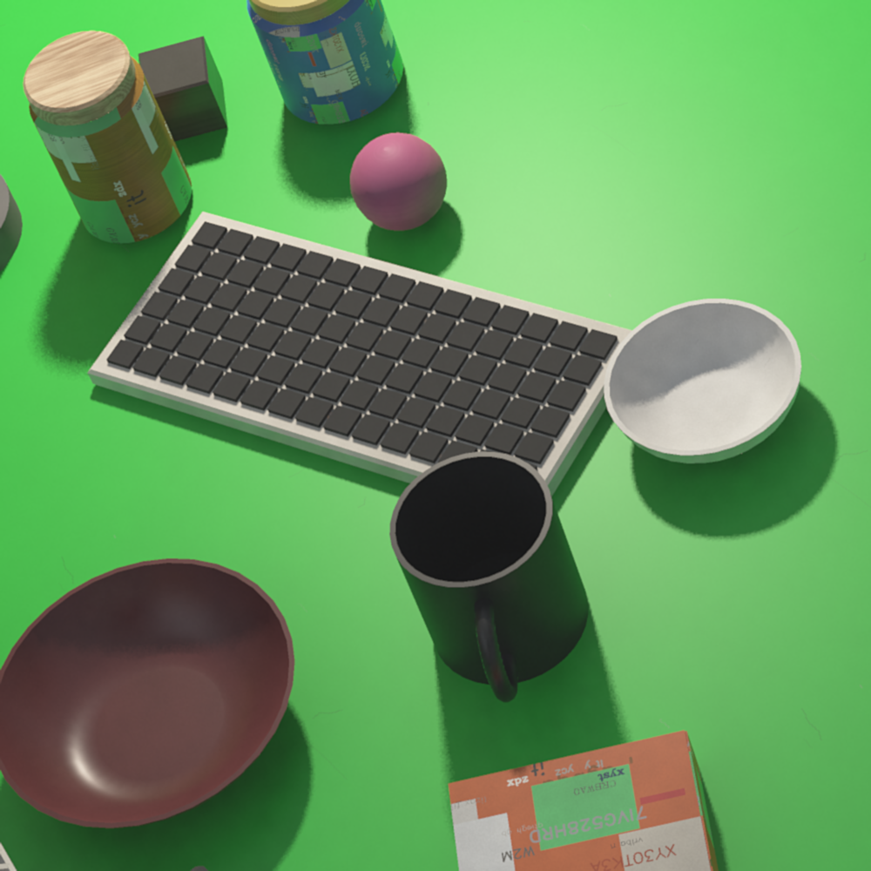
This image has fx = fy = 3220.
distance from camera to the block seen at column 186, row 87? In this image, the depth of the block seen at column 186, row 87 is roughly 1.95 meters.
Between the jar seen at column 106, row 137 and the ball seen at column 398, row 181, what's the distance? Measured point to point, the jar seen at column 106, row 137 and the ball seen at column 398, row 181 are 0.17 meters apart.
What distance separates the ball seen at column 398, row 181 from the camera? The distance between the lens and the ball seen at column 398, row 181 is 1.85 meters.
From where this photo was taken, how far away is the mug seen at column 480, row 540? The camera sees the mug seen at column 480, row 540 at a depth of 1.71 meters.
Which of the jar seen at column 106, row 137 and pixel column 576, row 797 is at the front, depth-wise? Of the jar seen at column 106, row 137 and pixel column 576, row 797, nearest the camera position is pixel column 576, row 797.
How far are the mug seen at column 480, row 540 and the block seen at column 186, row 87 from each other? The 3D distance between the mug seen at column 480, row 540 and the block seen at column 186, row 87 comes to 0.40 meters.
